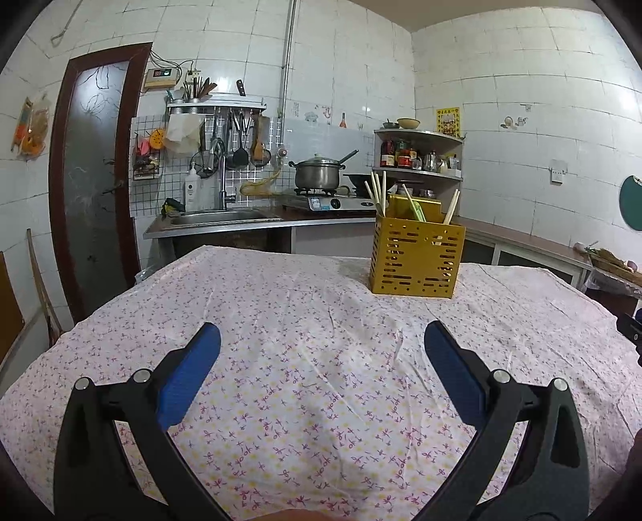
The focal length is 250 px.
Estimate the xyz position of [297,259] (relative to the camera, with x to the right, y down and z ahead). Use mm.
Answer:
(-51, 8, 552)

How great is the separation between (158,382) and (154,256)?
1514 mm

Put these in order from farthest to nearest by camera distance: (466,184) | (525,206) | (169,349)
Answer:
(466,184), (525,206), (169,349)

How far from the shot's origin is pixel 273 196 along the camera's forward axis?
1536mm

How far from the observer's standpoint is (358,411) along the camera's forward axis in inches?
6.98

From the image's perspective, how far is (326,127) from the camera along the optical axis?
1.612m

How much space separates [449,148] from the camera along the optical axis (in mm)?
1746

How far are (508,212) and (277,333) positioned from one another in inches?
74.56

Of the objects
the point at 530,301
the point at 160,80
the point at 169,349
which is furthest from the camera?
the point at 160,80

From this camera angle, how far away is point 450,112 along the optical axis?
168.2 cm

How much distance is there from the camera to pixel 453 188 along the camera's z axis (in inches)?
72.16

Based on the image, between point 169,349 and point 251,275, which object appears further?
point 251,275

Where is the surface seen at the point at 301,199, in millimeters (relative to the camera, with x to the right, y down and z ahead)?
(-95, -280, 1211)

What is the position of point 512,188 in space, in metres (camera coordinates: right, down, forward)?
(1.406, -0.491, 1.373)

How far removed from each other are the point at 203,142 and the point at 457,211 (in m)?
1.944

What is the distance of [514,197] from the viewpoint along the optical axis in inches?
53.85

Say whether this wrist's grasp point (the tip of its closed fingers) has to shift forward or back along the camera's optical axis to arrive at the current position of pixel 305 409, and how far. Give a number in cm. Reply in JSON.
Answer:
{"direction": "forward", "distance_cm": 4.8}

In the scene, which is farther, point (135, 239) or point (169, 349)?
point (135, 239)

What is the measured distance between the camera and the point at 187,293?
1.153ft

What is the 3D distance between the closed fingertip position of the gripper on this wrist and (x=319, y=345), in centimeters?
15.2

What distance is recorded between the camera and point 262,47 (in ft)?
3.917

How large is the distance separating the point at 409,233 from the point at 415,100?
2309mm

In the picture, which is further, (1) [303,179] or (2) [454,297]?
(1) [303,179]

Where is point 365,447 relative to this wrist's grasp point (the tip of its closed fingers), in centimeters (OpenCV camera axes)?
(3.4, 10.8, 1.1)

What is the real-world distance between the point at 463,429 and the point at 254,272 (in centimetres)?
41.7

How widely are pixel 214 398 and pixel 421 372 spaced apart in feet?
0.666

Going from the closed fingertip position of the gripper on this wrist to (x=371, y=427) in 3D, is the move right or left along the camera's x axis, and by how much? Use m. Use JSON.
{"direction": "right", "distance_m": 0.041}
